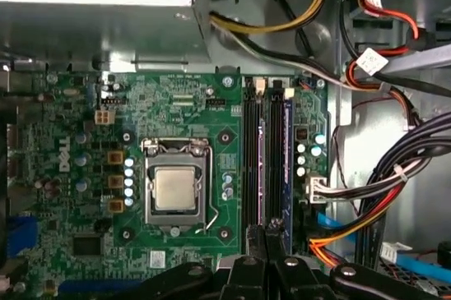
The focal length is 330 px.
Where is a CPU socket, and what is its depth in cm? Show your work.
Position in the image: (178, 163)
Edges: (177, 138), (177, 226)
Span in pixels = 226 - 138 = 88 px
Actual span: about 6.6 cm
Distance = focal length * actual span / span in pixels = 330 * 6.6 / 88 = 24.8 cm
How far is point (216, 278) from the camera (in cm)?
10.1
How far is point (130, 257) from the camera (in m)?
0.249
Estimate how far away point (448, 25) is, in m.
0.261
